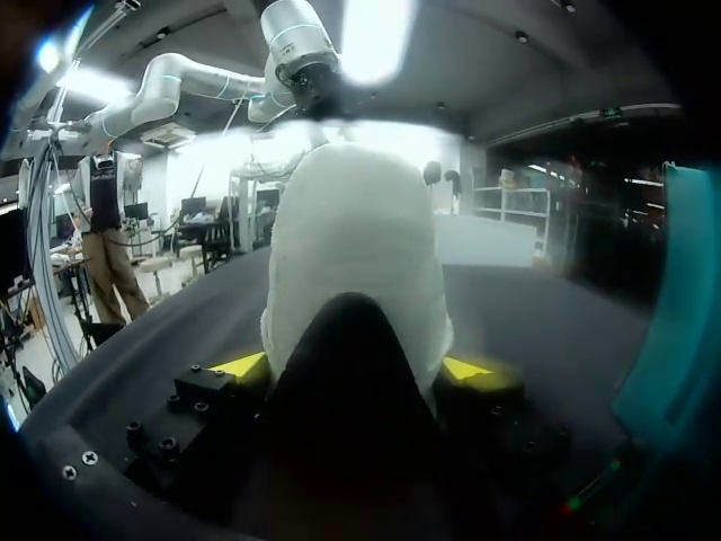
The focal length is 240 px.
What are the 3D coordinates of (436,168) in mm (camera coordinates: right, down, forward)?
(1706, -2138, 4307)

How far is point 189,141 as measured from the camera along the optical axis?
369.2cm

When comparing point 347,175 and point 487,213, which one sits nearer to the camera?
point 347,175

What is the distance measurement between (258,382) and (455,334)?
0.532ft

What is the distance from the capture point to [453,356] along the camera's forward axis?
0.155m

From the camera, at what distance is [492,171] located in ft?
14.177

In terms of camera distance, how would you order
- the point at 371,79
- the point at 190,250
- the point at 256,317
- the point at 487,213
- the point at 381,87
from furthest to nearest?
1. the point at 487,213
2. the point at 381,87
3. the point at 371,79
4. the point at 190,250
5. the point at 256,317

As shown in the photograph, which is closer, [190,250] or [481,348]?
[481,348]

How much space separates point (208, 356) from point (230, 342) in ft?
0.079

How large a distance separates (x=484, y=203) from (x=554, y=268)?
227.1cm

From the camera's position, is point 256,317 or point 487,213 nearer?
point 256,317

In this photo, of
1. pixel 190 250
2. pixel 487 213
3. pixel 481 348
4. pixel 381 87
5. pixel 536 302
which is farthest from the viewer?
pixel 487 213

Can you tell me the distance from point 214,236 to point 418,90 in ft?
13.480

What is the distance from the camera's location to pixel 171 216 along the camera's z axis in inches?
155.72

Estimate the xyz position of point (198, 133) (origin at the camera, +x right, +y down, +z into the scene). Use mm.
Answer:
(-3318, -3013, 3671)

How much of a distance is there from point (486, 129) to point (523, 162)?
1.058 meters

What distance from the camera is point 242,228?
2076mm

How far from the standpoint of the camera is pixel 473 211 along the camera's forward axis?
4641 millimetres

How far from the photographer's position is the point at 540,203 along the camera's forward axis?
258.0 cm

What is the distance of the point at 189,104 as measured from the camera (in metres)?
2.912

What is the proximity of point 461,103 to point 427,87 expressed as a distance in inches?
35.07

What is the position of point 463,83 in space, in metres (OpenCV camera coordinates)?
(1.843, -3.150, 2.690)

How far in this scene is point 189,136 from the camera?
356.0 centimetres
